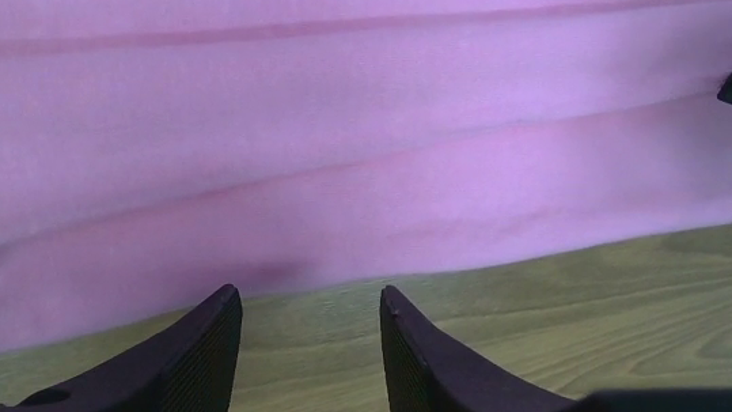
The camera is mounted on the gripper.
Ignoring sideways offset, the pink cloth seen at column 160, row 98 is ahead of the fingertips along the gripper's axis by 4.5 centimeters.
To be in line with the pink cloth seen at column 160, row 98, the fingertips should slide 4.2 centimeters to the left.
